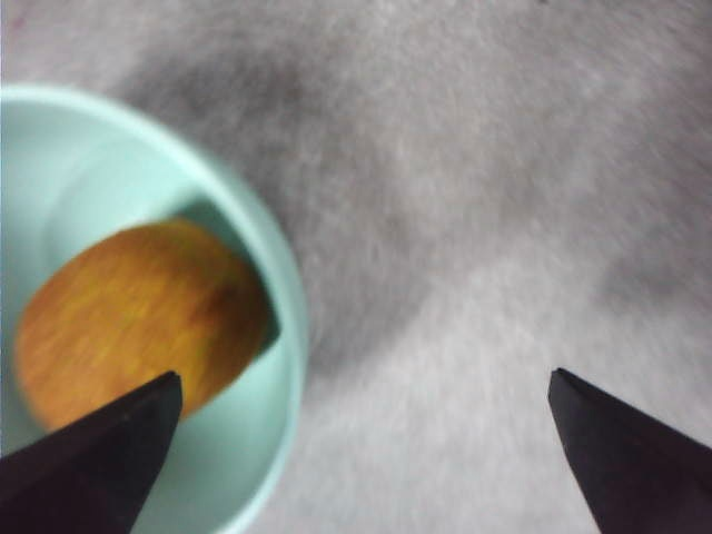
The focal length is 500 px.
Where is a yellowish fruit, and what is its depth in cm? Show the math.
Location: (138, 323)
Opposite edges: (82, 253), (194, 412)
Span in pixels = sqrt((194 - 82)^2 + (412 - 253)^2) = 194 px
Actual span ≈ 5.1 cm
Depth = focal length * actual span / span in pixels = 500 * 5.1 / 194 = 13.1 cm
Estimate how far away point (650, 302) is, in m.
0.15
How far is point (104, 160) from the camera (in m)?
0.14
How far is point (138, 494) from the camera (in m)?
0.10
